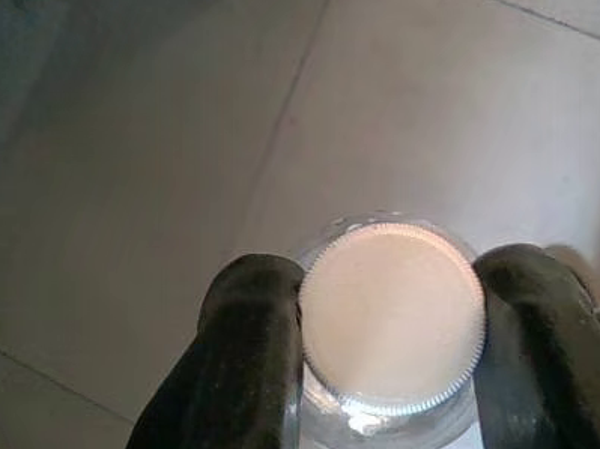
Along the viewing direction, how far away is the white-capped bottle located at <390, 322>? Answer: 8.7 cm
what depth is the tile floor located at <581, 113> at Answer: 56.2 cm
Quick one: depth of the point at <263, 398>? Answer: 6.4 cm
